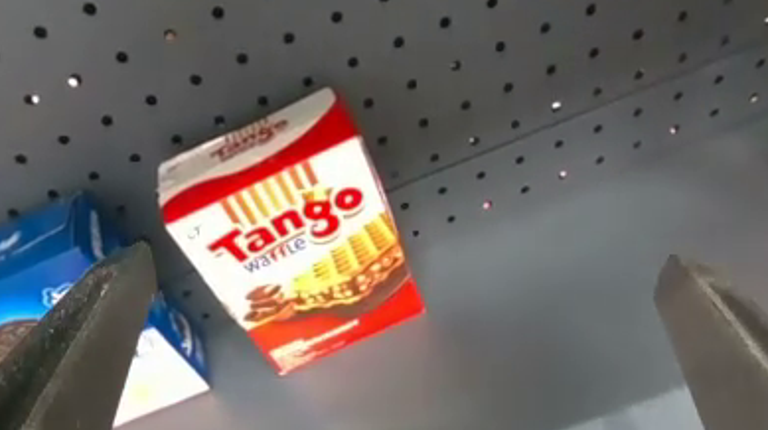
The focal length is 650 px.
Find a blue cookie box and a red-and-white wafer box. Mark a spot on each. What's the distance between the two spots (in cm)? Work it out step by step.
Blue cookie box: at (16, 302), depth: about 33.2 cm
Red-and-white wafer box: at (295, 233), depth: about 33.6 cm
Gap in the image plane: about 14.8 cm
Depth gap = 33.6 - 33.2 = 0.4 cm
Total distance = sqrt(gap in the image plane^2 + depth gap^2) = sqrt(14.8^2 + 0.4^2) = 14.8 cm
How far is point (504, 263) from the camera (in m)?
0.407
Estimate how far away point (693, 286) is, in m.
0.109
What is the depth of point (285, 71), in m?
0.333
